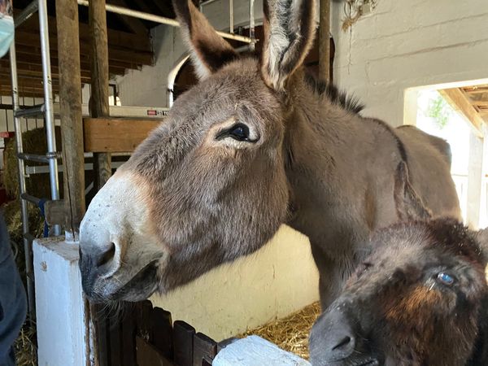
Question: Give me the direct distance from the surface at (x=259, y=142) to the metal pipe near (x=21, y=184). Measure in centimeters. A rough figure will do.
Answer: 210

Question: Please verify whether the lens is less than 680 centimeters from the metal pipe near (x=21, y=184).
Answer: Yes

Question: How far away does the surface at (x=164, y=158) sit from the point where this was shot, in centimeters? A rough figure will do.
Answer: 239

